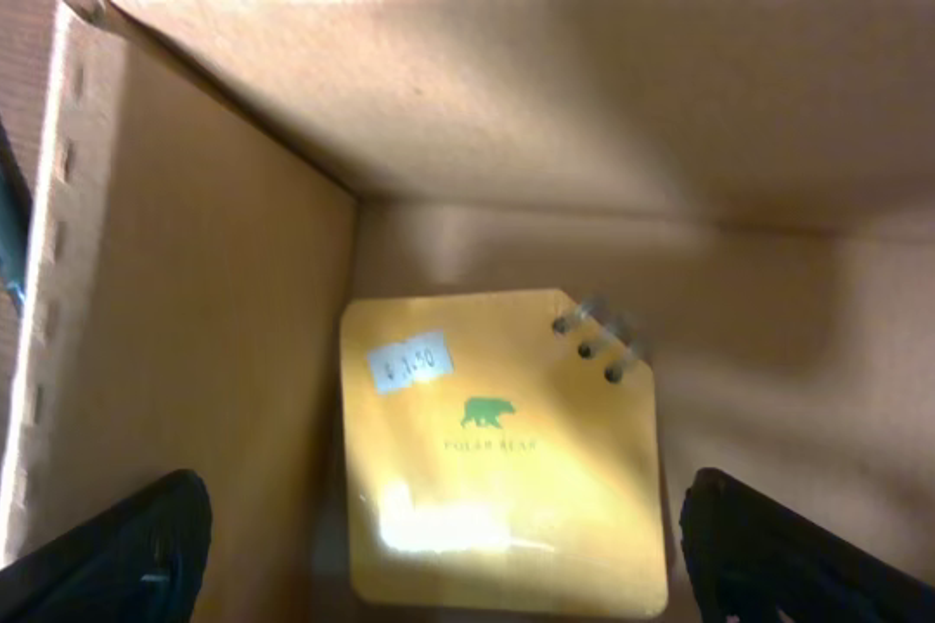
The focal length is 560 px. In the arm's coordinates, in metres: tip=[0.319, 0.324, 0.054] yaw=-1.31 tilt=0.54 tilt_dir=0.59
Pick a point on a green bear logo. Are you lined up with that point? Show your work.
Green bear logo: pixel (483, 407)
Going straight down, the gripper lands at: (475, 462)
Error right in the image ≈ 0.003 m
Error up in the image ≈ 0.014 m
Image right, in the arm's axes = (cos(yaw), sin(yaw)) = (cos(-1.31), sin(-1.31)) = (0.258, -0.966)
Image up, in the arm's axes = (-sin(yaw), cos(yaw)) = (0.966, 0.258)
Move = error right · image right + error up · image up = 0.003 · (0.258, -0.966) + 0.014 · (0.966, 0.258) = (0.014, 0.001) m
Goal = tip + move = (0.319, 0.324) + (0.014, 0.001) = (0.333, 0.325) m
Distance to move = √(0.014² + 0.001²) = 0.014 m
Lined up (within 0.02 m)? 0.014 < 0.02, so yes
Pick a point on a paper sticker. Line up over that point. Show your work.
Paper sticker: pixel (411, 362)
Going straight down, the gripper lands at: (475, 462)
Error right in the image ≈ -0.017 m
Error up in the image ≈ 0.025 m
Image right, in the arm's axes = (cos(yaw), sin(yaw)) = (cos(-1.31), sin(-1.31)) = (0.258, -0.966)
Image up, in the arm's axes = (-sin(yaw), cos(yaw)) = (0.966, 0.258)
Move = error right · image right + error up · image up = -0.017 · (0.258, -0.966) + 0.025 · (0.966, 0.258) = (0.020, 0.023) m
Goal = tip + move = (0.319, 0.324) + (0.020, 0.023) = (0.339, 0.347) m
Distance to move = √(0.020² + 0.023²) = 0.030 m
Already lined up (within 0.02 m)? 0.030 ≥ 0.02, so no
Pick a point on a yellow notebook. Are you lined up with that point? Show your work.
Yellow notebook: pixel (506, 511)
Going straight down, the gripper lands at: (475, 462)
Error right in the image ≈ 0.008 m
Error up in the image ≈ -0.012 m
Image right, in the arm's axes = (cos(yaw), sin(yaw)) = (cos(-1.31), sin(-1.31)) = (0.258, -0.966)
Image up, in the arm's axes = (-sin(yaw), cos(yaw)) = (0.966, 0.258)
Move = error right · image right + error up · image up = 0.008 · (0.258, -0.966) + (-0.012) · (0.966, 0.258) = (-0.010, -0.011) m
Goal = tip + move = (0.319, 0.324) + (-0.010, -0.011) = (0.309, 0.313) m
Distance to move = √((-0.010)² + (-0.011)²) = 0.015 m
Lined up (within 0.02 m)? 0.015 < 0.02, so yes
